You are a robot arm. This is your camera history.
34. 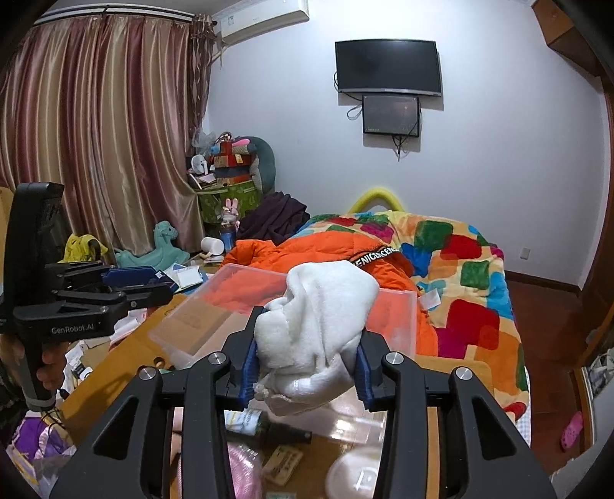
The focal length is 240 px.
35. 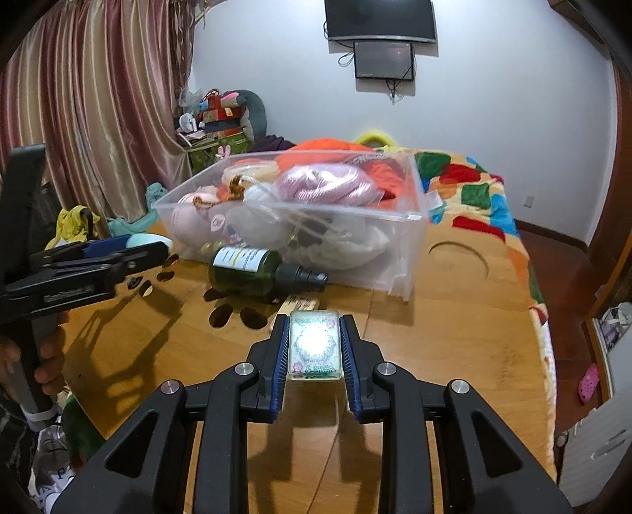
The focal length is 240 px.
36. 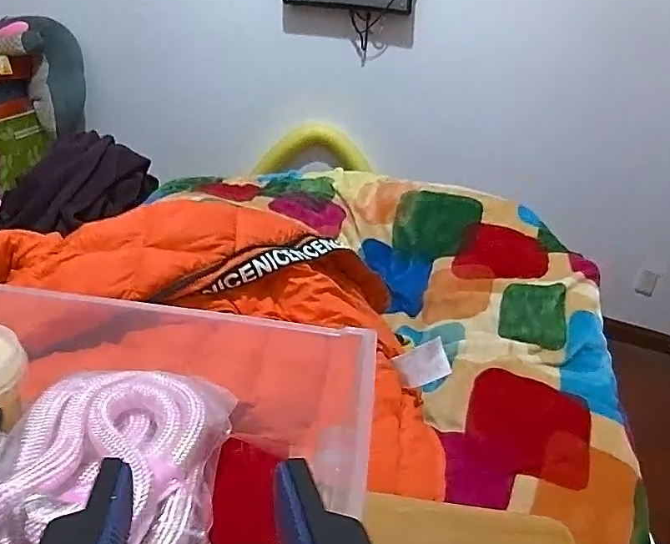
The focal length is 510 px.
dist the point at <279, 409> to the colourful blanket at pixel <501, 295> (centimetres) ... 52.5
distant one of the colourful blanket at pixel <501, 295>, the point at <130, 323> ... colourful blanket at pixel <501, 295>
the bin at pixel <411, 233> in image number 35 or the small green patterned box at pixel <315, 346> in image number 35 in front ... small green patterned box
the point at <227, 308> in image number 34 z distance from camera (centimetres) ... 33.5
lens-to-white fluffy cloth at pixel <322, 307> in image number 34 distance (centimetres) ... 10.1
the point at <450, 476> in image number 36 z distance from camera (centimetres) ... 46.5
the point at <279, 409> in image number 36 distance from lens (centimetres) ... 24.7
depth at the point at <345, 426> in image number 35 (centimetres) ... 11.9
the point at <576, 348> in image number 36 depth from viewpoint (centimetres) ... 61.8
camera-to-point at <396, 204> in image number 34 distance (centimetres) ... 162.6
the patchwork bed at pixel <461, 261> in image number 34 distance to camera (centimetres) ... 63.3
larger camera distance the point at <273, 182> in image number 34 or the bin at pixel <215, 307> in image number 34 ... point at <273, 182> in image number 34
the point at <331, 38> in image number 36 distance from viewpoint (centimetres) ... 157.5
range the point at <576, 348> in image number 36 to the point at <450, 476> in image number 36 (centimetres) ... 27.4
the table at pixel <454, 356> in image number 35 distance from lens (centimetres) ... 14.4
